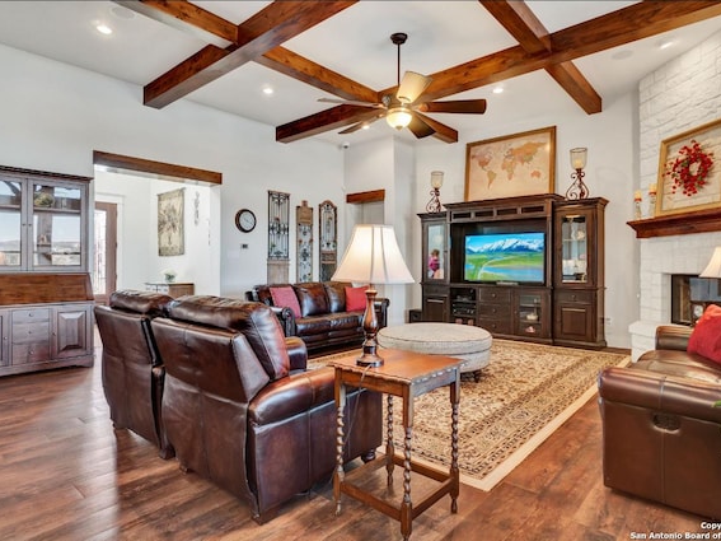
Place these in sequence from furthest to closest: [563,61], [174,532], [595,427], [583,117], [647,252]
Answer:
[583,117] > [647,252] > [563,61] > [595,427] > [174,532]

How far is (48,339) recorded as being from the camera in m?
4.36

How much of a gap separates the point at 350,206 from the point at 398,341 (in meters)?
4.63

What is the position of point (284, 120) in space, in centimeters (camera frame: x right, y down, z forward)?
(-118, -231, 650)

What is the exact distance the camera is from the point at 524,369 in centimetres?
443

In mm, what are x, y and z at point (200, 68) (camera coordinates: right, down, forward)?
(-1649, -2081, 4339)

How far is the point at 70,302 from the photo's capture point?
14.8ft

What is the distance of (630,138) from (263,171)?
17.3 feet

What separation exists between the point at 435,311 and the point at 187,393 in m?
5.27

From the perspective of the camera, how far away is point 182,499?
6.70 feet

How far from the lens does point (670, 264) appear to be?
4.73 metres

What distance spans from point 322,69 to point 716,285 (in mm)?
4800

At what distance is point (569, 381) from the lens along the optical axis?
13.2ft

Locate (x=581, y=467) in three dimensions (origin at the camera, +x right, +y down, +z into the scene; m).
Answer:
(1.25, 1.11, 2.37)

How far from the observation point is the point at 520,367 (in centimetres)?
452

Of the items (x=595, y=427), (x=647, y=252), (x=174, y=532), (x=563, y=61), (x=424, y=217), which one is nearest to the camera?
(x=174, y=532)

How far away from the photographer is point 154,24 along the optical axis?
3.87m

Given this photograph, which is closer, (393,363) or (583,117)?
(393,363)

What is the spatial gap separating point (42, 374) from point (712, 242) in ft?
22.5

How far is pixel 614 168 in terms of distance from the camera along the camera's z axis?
5.76 metres

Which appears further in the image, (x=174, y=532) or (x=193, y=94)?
(x=193, y=94)

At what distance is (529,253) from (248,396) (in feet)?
17.5

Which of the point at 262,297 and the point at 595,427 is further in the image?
the point at 262,297
